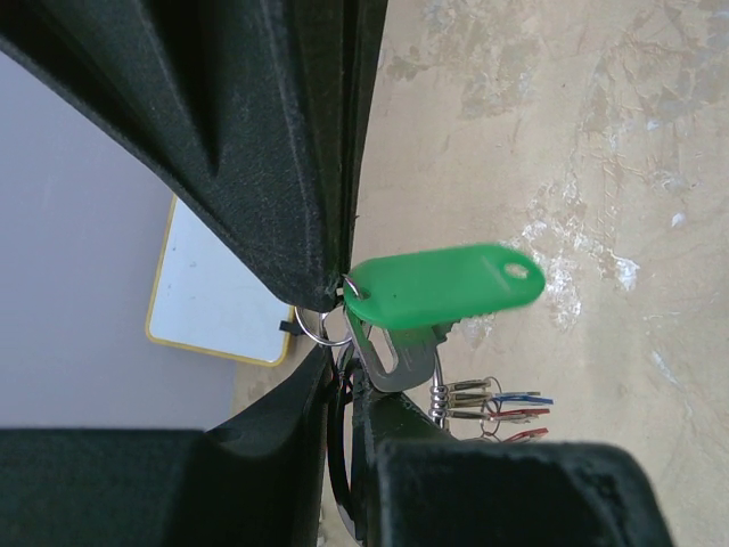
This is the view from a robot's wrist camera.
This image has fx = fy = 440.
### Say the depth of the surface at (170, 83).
7.0 cm.

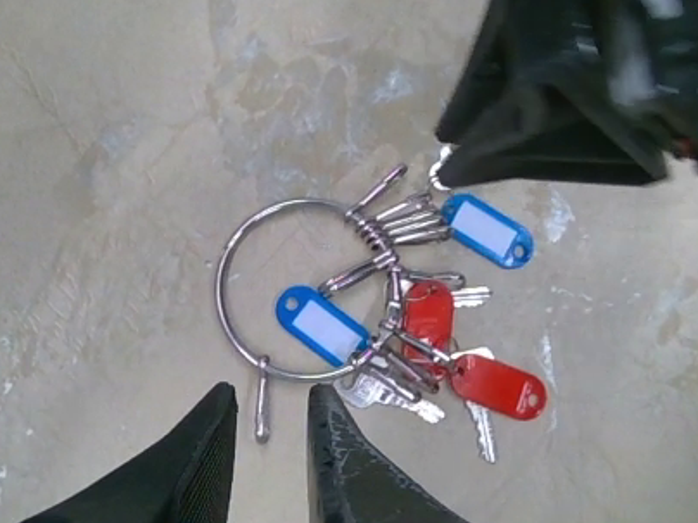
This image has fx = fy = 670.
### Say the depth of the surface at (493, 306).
32.5 cm.

